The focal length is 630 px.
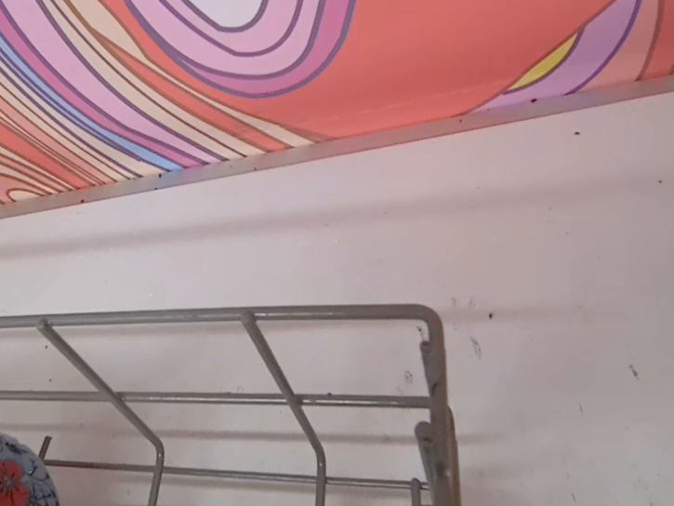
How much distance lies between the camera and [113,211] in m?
0.510

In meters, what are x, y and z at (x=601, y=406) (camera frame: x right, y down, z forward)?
(0.127, 0.072, 0.351)

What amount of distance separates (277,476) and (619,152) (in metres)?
0.287

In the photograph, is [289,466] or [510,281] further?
[510,281]

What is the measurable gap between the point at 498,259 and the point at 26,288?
0.358 meters

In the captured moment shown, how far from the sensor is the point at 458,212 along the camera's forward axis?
1.436ft

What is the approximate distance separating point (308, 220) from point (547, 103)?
0.191 metres

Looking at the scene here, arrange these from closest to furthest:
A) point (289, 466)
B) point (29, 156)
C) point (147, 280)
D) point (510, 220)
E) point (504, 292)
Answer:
point (289, 466)
point (504, 292)
point (510, 220)
point (147, 280)
point (29, 156)

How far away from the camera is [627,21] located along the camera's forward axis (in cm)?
46.4

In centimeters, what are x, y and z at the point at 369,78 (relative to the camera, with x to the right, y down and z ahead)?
(2.0, -12.4, 48.6)

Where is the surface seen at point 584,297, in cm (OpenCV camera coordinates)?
(13.2, 2.3, 38.7)

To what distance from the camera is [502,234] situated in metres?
0.421

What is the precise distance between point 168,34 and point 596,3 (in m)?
0.292

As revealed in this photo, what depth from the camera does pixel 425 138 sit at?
49.7 centimetres

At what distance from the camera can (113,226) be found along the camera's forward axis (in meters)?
0.498

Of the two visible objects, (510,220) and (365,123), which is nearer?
(510,220)

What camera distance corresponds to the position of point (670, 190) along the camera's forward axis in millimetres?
417

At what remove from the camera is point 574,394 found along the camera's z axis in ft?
1.170

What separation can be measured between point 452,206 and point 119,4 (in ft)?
0.890

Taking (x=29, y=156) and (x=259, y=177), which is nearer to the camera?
(x=259, y=177)

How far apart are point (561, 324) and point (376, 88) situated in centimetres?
21.3

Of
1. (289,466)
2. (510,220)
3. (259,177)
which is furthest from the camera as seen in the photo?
(259,177)

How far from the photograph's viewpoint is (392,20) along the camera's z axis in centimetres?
45.3
